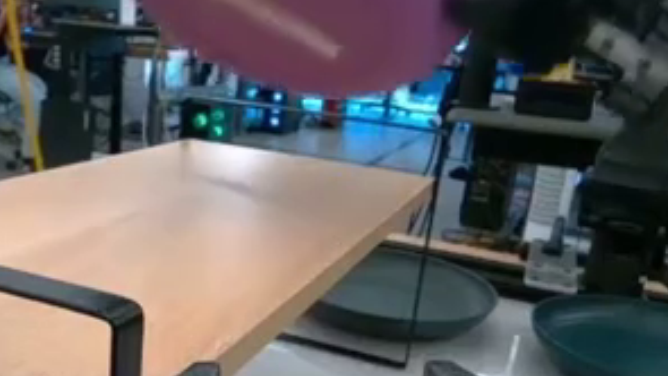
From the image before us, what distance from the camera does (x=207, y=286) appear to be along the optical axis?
274 mm

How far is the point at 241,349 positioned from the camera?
231mm

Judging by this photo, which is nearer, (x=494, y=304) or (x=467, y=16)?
(x=467, y=16)

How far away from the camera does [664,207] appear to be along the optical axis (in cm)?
71.4

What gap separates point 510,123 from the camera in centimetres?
111.1

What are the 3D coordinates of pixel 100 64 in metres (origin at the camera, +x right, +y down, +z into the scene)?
(-1.437, -0.752, 4.481)

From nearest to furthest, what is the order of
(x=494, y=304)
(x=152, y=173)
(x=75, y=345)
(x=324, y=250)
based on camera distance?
(x=75, y=345) → (x=324, y=250) → (x=152, y=173) → (x=494, y=304)

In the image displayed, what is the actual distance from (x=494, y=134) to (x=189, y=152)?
2.249ft

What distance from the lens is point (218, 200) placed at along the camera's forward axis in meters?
0.405

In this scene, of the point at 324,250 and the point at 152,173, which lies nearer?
the point at 324,250

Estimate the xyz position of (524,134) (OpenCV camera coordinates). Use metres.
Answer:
(0.271, -0.073, 1.111)

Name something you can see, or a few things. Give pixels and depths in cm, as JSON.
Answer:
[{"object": "shelf board", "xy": [93, 238], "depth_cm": 31.7}]

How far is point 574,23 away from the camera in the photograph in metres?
0.393

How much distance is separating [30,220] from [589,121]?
0.960 meters

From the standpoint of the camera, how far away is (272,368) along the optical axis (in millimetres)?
536

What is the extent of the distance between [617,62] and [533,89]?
0.778 metres

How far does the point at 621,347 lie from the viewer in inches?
24.83

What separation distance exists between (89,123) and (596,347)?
162.78 inches
